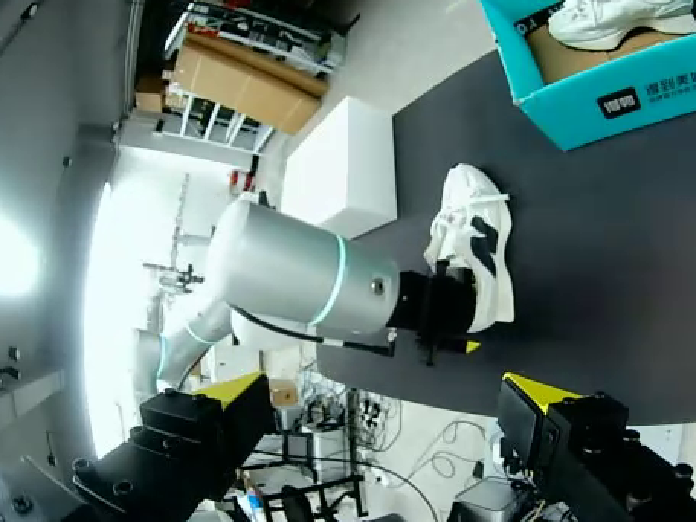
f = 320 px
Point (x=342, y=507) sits 2.0 m from the camera.
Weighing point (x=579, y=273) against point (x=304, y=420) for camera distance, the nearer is point (x=579, y=273).
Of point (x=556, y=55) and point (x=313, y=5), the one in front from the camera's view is point (x=556, y=55).
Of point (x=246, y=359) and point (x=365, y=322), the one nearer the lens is point (x=365, y=322).
